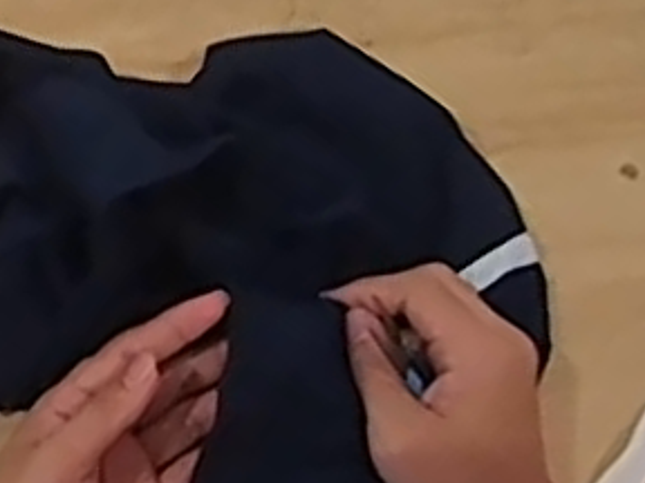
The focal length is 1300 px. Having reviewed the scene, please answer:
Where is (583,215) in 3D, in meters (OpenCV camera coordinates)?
(0.139, -0.013, 0.739)

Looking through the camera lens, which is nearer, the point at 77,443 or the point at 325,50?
the point at 77,443

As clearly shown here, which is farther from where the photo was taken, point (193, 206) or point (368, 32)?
point (368, 32)

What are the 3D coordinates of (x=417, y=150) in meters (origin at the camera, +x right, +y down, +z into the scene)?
(0.049, -0.048, 0.711)

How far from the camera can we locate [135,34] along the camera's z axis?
73.5 cm

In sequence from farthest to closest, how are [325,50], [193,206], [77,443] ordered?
[325,50]
[193,206]
[77,443]

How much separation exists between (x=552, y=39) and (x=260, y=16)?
0.167m

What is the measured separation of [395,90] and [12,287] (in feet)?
0.812

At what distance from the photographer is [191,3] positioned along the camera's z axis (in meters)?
0.748

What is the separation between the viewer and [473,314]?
24.91 inches

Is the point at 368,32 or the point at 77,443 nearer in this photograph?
the point at 77,443

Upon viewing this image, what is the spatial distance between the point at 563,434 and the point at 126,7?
0.334m

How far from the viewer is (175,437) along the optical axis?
634 millimetres

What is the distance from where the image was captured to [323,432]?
0.617 m

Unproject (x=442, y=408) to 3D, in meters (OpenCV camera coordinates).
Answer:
(0.054, 0.077, 0.615)

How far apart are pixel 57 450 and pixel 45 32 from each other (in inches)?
10.39

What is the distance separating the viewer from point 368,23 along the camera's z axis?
75.8 centimetres

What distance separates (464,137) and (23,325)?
27.3cm

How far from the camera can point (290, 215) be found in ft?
2.169

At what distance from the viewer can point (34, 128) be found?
616 mm

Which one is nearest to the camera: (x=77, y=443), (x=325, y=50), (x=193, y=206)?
(x=77, y=443)

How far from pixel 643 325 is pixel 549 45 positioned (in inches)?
6.70

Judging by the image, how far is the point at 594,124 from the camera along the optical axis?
30.08 inches
